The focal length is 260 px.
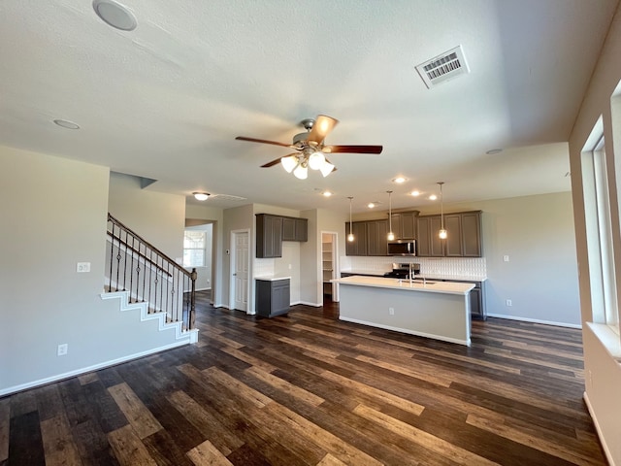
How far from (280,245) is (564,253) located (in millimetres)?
5982

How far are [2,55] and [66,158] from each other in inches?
84.4

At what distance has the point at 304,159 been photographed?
2.51 m

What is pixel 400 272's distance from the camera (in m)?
6.74

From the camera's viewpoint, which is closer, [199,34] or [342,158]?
[199,34]

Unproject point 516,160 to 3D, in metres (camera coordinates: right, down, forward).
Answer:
(2.69, -0.94, 3.42)

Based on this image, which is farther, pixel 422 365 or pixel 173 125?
pixel 422 365

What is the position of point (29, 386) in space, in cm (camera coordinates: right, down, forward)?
(-322, 176, 300)

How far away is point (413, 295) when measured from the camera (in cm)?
479

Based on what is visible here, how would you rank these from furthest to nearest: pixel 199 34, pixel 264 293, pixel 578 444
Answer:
pixel 264 293
pixel 578 444
pixel 199 34

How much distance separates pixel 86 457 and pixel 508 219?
7476mm

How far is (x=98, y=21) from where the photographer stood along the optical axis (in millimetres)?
1341

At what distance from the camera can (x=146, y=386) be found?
3033 mm

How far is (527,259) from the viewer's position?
5566mm

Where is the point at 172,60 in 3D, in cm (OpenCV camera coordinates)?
(-84, -105, 160)

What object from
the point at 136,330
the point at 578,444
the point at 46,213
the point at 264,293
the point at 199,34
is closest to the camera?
the point at 199,34

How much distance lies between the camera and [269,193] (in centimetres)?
532

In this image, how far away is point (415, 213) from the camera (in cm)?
681

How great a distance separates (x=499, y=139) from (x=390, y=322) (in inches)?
141

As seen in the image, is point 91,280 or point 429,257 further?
point 429,257

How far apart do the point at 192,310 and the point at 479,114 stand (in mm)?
4754

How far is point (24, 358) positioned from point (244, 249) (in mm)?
4098

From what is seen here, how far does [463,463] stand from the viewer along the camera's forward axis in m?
1.92
